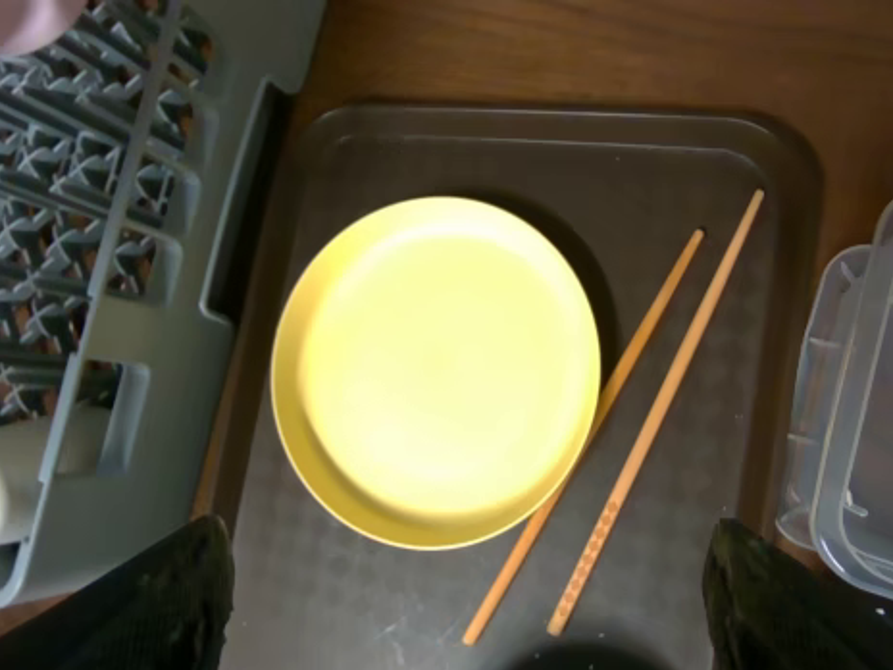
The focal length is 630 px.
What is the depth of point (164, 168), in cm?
33.3
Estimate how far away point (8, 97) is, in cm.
40.7
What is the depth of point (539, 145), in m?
0.34
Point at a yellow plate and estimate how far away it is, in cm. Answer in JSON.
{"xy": [433, 382], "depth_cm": 34.5}
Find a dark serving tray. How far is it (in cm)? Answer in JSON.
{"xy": [616, 180], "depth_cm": 32.8}
